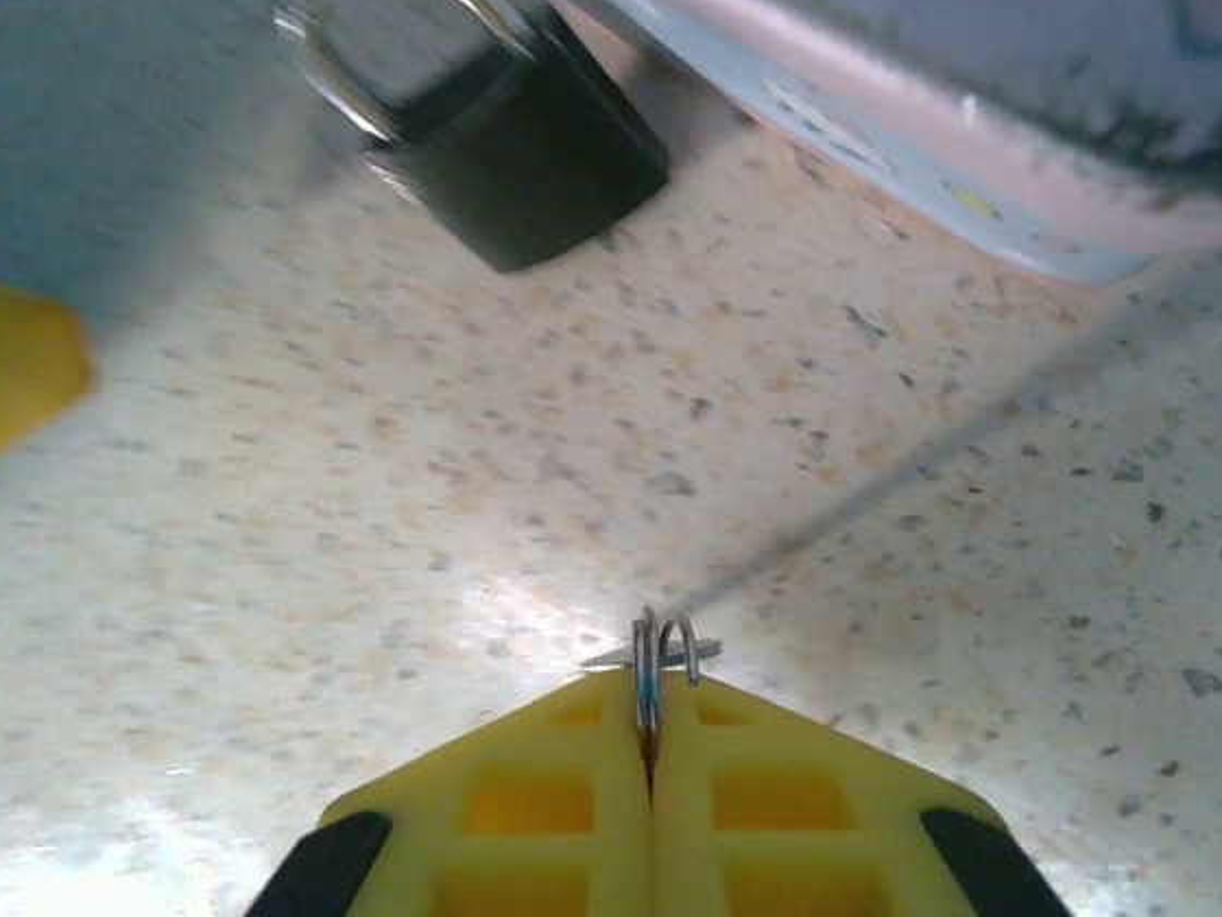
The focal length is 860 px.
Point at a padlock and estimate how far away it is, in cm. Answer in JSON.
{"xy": [522, 147], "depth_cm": 10.8}
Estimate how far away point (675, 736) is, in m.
0.075
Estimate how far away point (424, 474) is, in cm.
14.4
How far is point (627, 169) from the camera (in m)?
0.115
